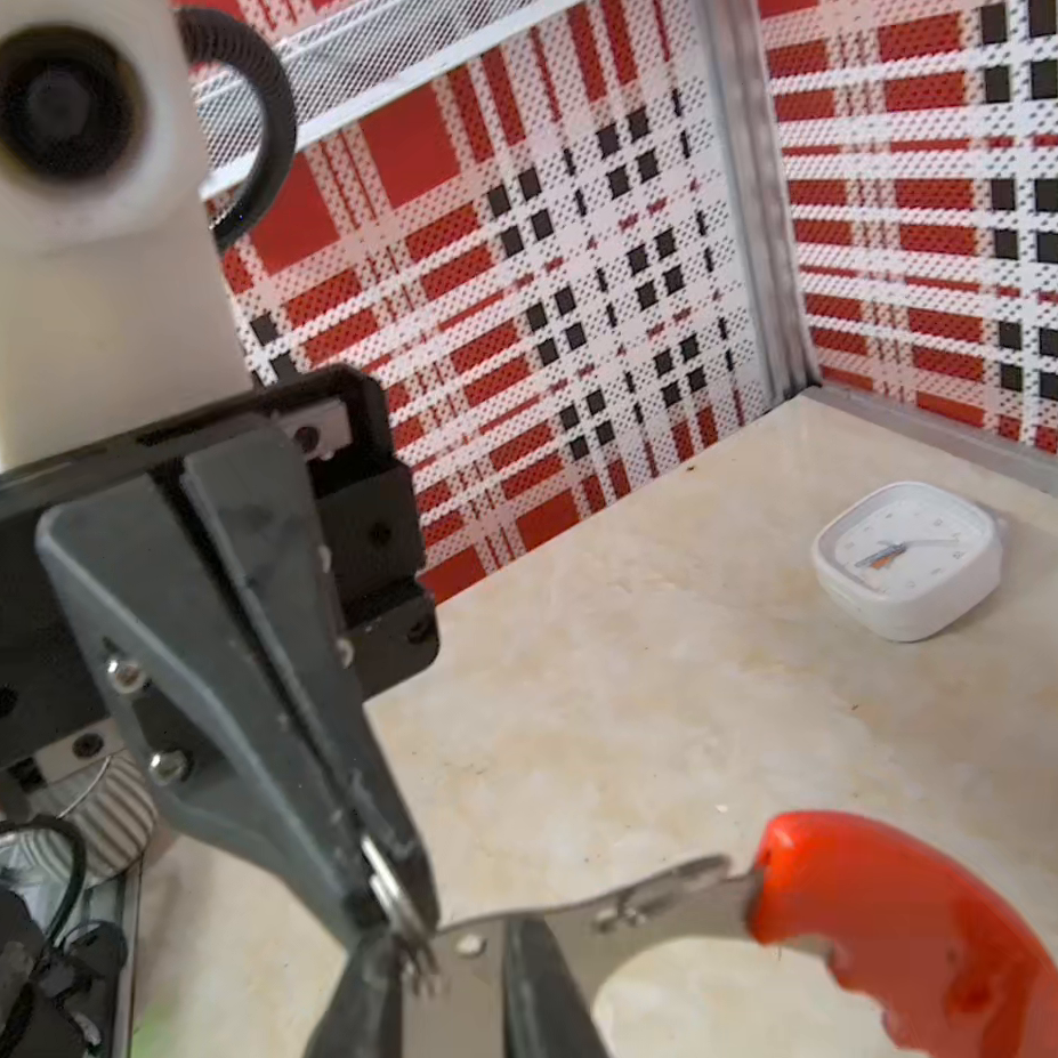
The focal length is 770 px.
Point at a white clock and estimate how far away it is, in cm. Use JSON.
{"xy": [910, 551], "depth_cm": 49.0}
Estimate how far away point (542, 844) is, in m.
0.48
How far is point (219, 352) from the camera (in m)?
0.15
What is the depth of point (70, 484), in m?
0.13
